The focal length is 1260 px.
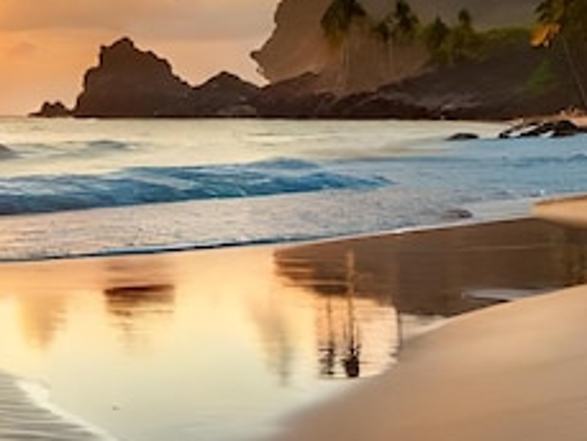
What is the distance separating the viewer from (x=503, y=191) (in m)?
27.2

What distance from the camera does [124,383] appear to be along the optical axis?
7514 millimetres

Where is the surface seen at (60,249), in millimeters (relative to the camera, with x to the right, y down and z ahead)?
(-2952, 379, 15817)

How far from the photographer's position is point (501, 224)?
19302mm

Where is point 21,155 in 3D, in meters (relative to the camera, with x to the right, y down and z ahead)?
(-11.02, -2.65, 50.47)

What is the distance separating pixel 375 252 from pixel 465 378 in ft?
25.6

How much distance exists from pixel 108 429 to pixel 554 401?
229 centimetres

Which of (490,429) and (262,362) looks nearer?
(490,429)

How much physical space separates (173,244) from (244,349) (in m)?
7.82

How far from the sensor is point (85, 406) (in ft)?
22.5

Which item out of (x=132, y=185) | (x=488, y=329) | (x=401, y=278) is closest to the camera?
(x=488, y=329)

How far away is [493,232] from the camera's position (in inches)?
712

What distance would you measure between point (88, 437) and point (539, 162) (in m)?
34.5

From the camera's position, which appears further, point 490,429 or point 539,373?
point 539,373

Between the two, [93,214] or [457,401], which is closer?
[457,401]

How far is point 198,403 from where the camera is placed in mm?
6958

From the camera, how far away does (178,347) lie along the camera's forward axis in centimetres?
870

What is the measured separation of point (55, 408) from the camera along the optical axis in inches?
265

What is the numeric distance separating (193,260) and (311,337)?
17.9 feet

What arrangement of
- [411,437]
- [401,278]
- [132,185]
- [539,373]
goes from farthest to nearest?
1. [132,185]
2. [401,278]
3. [539,373]
4. [411,437]

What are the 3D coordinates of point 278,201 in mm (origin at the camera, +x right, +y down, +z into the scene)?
(-313, -371, 24557)

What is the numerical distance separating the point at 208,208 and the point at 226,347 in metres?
14.2

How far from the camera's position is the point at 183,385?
7.45 m
